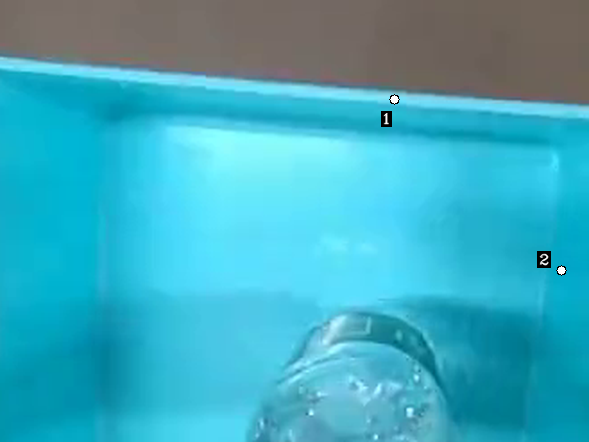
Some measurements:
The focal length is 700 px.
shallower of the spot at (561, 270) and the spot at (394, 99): The spot at (394, 99)
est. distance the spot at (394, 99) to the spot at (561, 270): 12.8 cm
